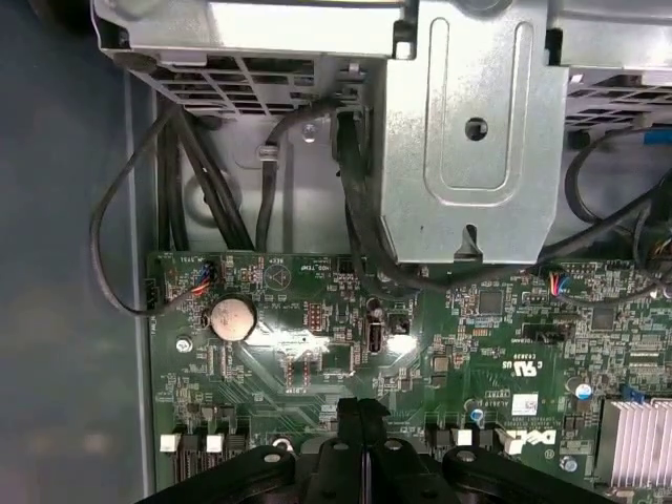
The real-world width of the round silver battery is close to 2.3 cm.
As far as I can tell, the green board is 20.1 cm from the camera.
